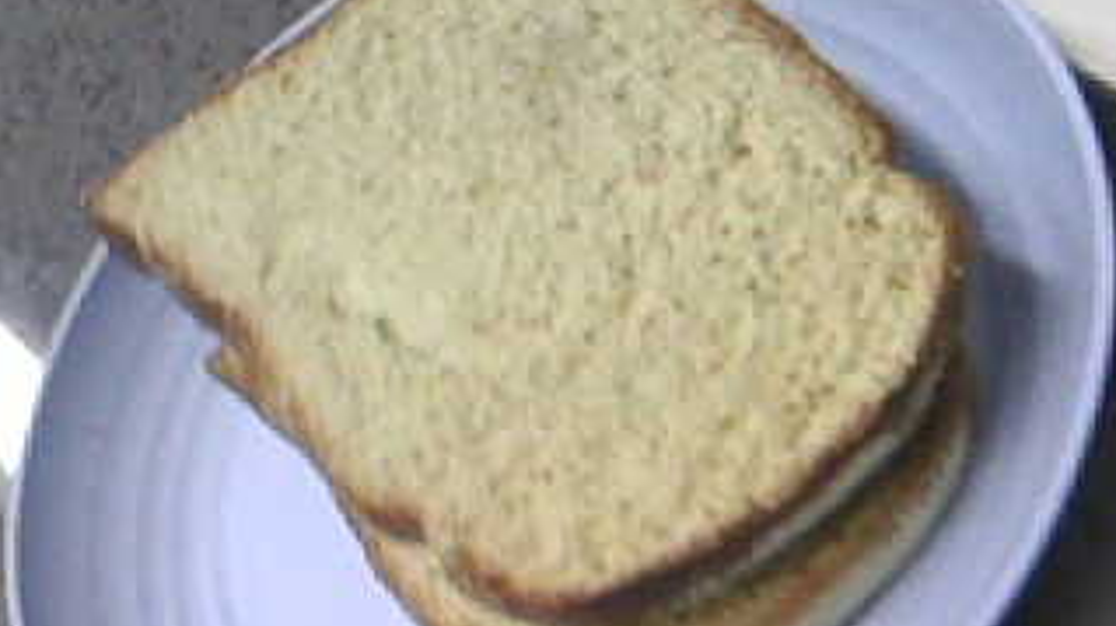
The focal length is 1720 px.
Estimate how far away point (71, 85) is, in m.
0.442
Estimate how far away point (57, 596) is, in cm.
34.9
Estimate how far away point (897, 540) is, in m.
0.280
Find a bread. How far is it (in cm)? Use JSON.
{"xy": [568, 264], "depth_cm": 28.3}
